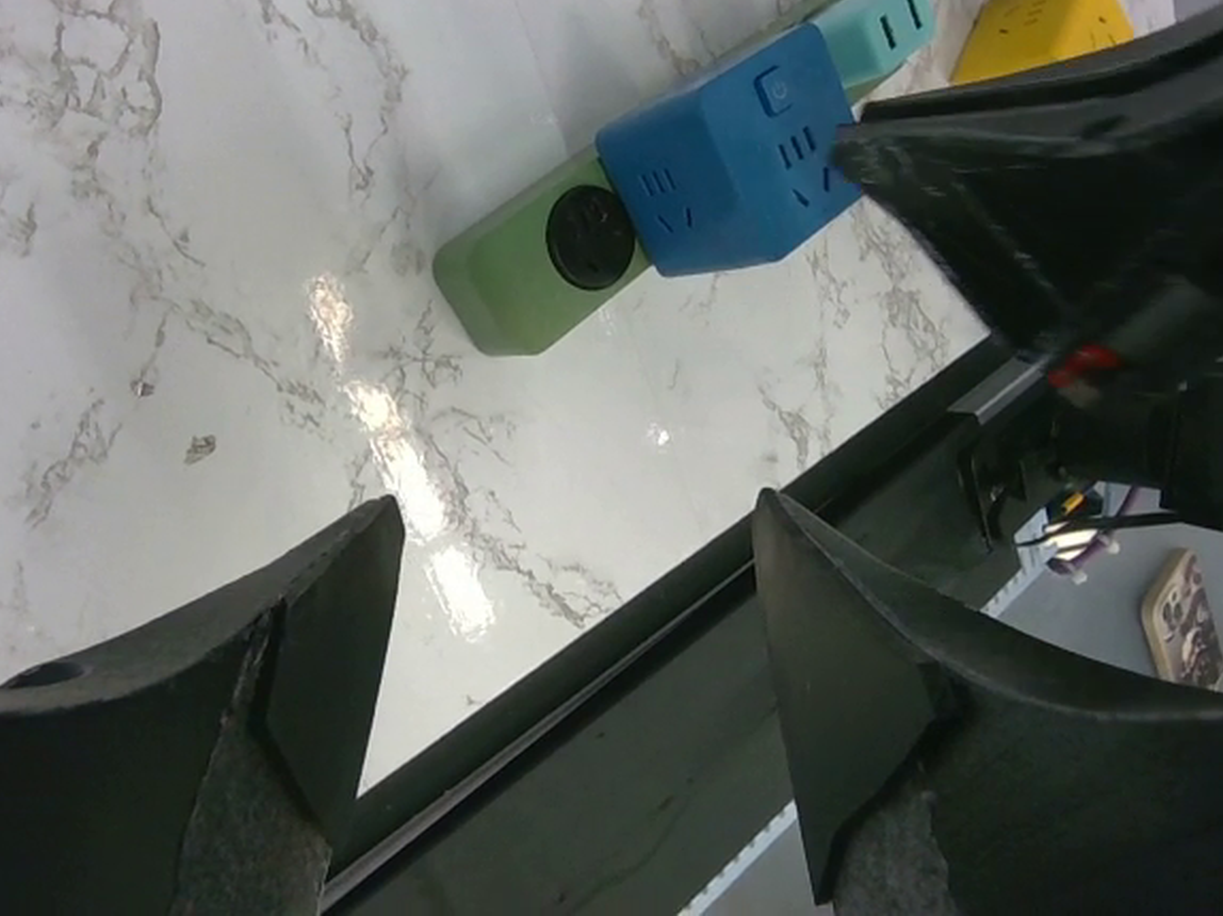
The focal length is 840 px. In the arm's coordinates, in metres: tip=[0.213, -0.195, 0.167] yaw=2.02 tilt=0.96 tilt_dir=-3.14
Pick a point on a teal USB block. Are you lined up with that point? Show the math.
Teal USB block: pixel (876, 26)
Going straight down, the gripper lands at: (334, 444)
Error right in the image ≈ 0.177 m
Error up in the image ≈ 0.150 m
Image right, in the arm's axes = (cos(yaw), sin(yaw)) = (cos(2.02), sin(2.02)) = (-0.434, 0.901)
Image up, in the arm's axes = (-sin(yaw), cos(yaw)) = (-0.901, -0.434)
Move = error right × image right + error up × image up = 0.177 × (-0.434, 0.901) + 0.150 × (-0.901, -0.434) = (-0.212, 0.094) m
Goal = tip + move = (0.213, -0.195) + (-0.212, 0.094) = (0.001, -0.101) m
Length of the move = √((-0.212)² + 0.094²) = 0.232 m
Lined up (within 0.02 m)? 0.232 ≥ 0.02, so no
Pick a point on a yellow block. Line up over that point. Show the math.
Yellow block: pixel (1066, 15)
Going straight down, the gripper lands at: (334, 444)
Error right in the image ≈ 0.342 m
Error up in the image ≈ 0.198 m
Image right, in the arm's axes = (cos(yaw), sin(yaw)) = (cos(2.02), sin(2.02)) = (-0.434, 0.901)
Image up, in the arm's axes = (-sin(yaw), cos(yaw)) = (-0.901, -0.434)
Move = error right × image right + error up × image up = 0.342 × (-0.434, 0.901) + 0.198 × (-0.901, -0.434) = (-0.327, 0.222) m
Goal = tip + move = (0.213, -0.195) + (-0.327, 0.222) = (-0.114, 0.027) m
Length of the move = √((-0.327)² + 0.222²) = 0.395 m
Lined up already (within 0.02 m)? 0.395 ≥ 0.02, so no
